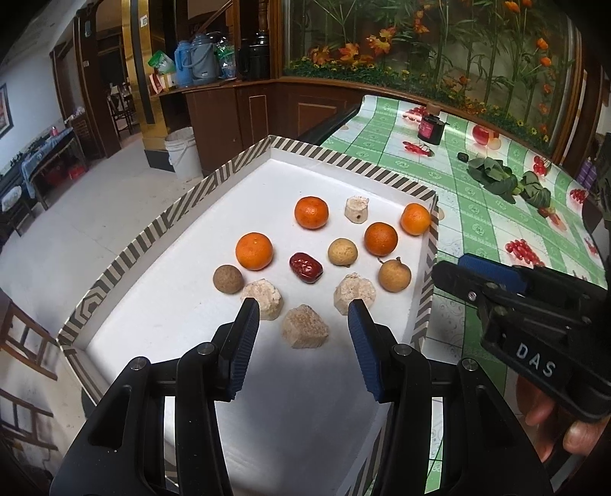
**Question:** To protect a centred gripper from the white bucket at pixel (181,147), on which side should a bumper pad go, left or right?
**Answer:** left

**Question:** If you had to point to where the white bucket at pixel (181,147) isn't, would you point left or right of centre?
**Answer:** right

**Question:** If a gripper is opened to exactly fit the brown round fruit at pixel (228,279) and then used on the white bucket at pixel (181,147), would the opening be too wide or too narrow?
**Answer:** too narrow

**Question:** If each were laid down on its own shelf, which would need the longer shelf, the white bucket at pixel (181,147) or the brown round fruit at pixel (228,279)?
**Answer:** the white bucket

